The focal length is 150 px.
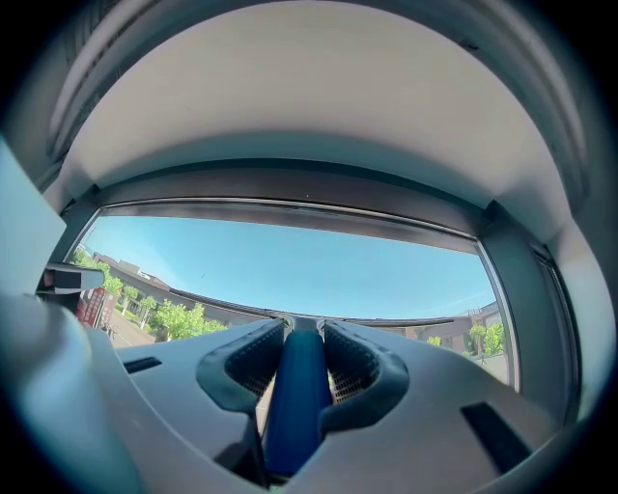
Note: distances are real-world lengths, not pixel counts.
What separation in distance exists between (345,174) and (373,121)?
0.116 meters

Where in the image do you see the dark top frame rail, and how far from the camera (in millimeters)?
(290,192), 293 millimeters

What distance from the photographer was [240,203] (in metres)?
0.313

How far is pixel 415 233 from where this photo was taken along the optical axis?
1.059ft

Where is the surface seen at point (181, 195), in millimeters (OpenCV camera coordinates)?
(-336, -145, 298)

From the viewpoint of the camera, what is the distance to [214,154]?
0.874 ft

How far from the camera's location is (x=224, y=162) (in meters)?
0.281

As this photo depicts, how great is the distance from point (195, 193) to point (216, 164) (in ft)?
0.298

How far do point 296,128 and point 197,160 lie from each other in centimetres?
25.9

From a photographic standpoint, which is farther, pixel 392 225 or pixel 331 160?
pixel 392 225

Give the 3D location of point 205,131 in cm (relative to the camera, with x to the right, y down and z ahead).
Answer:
(-21.8, -25.2, 21.8)

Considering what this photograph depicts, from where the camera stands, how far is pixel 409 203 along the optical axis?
0.284 metres

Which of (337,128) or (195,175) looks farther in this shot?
(195,175)

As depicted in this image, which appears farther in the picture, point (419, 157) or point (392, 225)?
point (392, 225)

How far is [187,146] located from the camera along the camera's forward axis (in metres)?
0.239

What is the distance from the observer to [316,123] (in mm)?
212

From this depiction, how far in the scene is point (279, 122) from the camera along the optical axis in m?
0.213

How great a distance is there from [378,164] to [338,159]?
85mm
